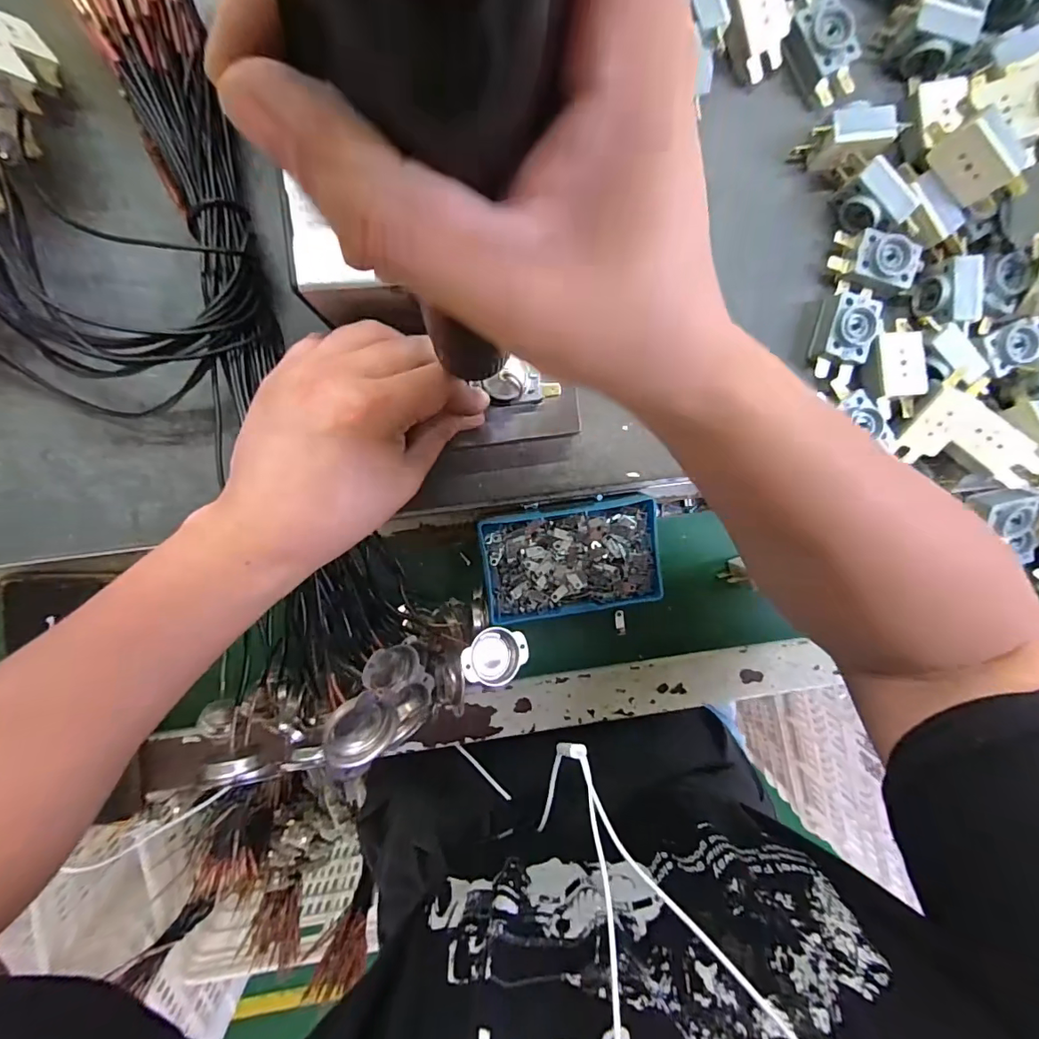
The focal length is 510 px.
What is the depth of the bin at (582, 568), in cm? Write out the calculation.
Edges: (483, 573), (658, 544)
Physical size ≈ 11.7 cm
Apparent size = √((658 − 483)² + (573 − 544)²) = 177 px
Distance = focal length × physical size / apparent size = 510 × 11.7 / 177 = 33.7 cm
